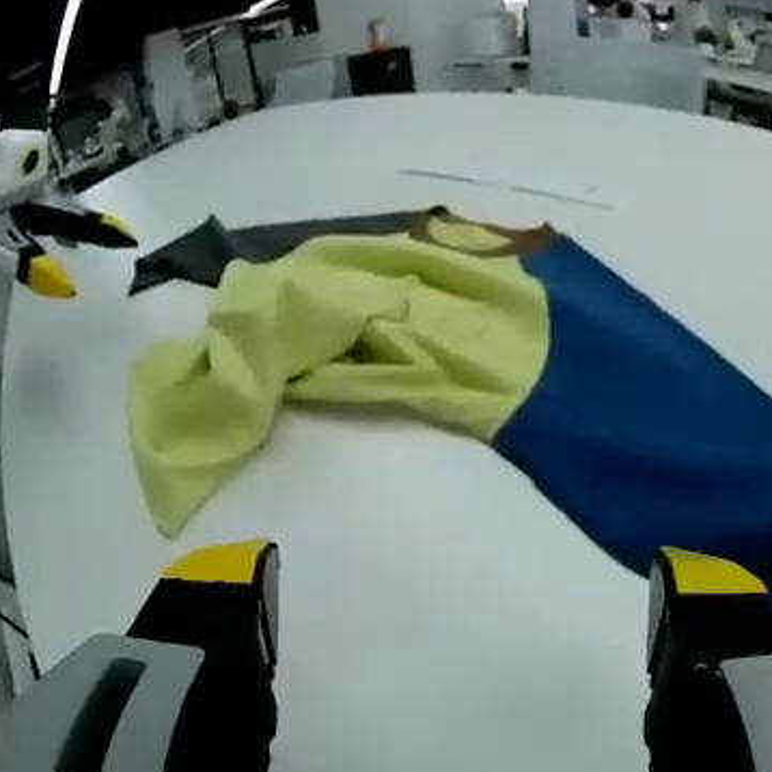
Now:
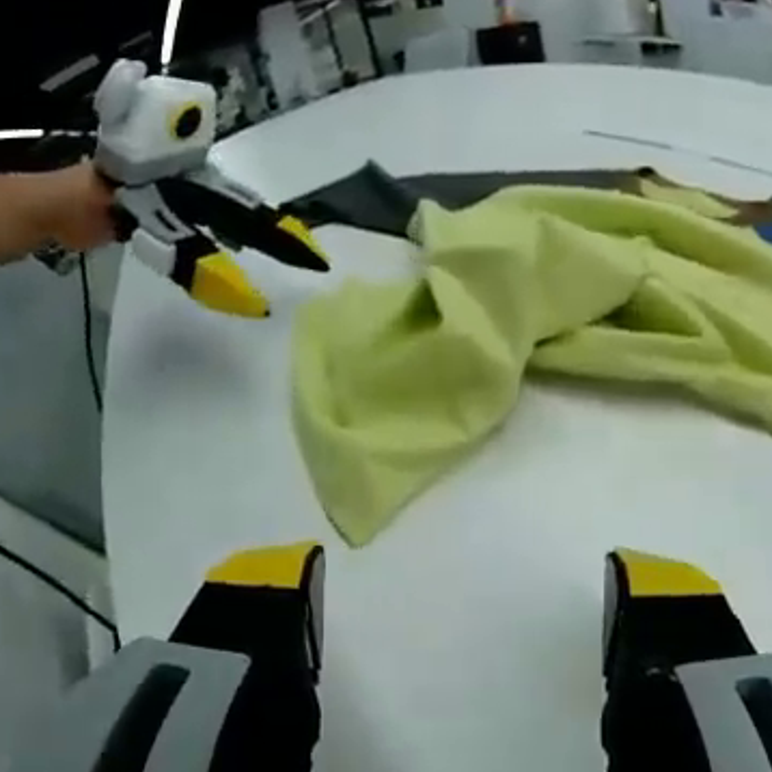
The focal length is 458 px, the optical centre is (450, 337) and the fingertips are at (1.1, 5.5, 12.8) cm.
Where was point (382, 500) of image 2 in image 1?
[183, 504]
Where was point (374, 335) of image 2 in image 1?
[178, 379]
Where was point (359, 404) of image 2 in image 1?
[166, 433]
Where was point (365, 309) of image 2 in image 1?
[175, 360]
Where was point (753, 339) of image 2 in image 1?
[465, 362]
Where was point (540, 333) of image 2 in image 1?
[287, 373]
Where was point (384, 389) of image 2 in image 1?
[181, 421]
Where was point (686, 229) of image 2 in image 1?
[448, 267]
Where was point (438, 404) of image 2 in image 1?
[216, 431]
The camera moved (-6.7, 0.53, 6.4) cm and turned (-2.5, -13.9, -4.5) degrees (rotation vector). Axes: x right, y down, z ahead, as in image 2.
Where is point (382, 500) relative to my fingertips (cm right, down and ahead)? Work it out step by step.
Match in image 1: (183, 504)
Lens distortion: too large to triangulate
Estimated depth ≈ 16.4 cm
Right of the camera ≈ -2.6 cm
Down from the camera ≈ 6.2 cm
Offset = (right, down, depth) − fingertips = (-2.6, 6.2, 16.4) − (1.1, 5.5, 12.8) = (-3.7, 0.7, 3.6) cm
If I closed now, would that point be between the fingertips? no
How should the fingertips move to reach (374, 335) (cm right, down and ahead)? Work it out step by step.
Match in image 1: (178, 379)
Lens distortion: too large to triangulate
Estimated depth ≈ 19.3 cm
Right of the camera = (x − centre x) × depth ÷ focal length = (374 − 450) × 19.3 ÷ 458 = -3.2 cm
Down from the camera = (y − centre y) × depth ÷ focal length = (335 − 337) × 19.3 ÷ 458 = -0.1 cm
Offset = (right, down, depth) − fingertips = (-3.2, -0.1, 19.3) − (1.1, 5.5, 12.8) = (-4.3, -5.6, 6.5) cm
If I closed now, would that point be between the fingertips? no
